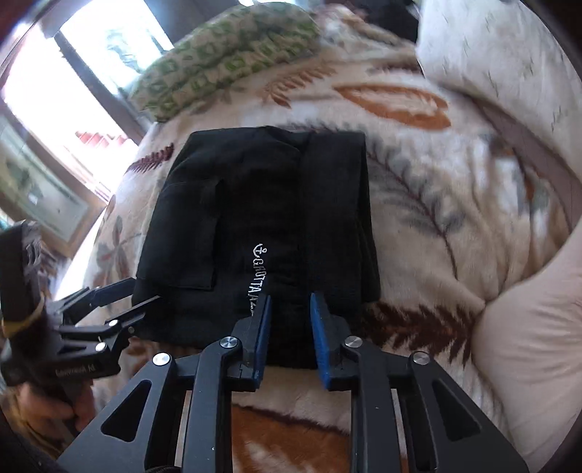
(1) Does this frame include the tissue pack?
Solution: no
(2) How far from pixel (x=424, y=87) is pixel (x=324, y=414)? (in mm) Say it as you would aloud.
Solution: three hundred seventy-five millimetres
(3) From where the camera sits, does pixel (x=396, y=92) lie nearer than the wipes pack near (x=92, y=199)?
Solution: not in the image
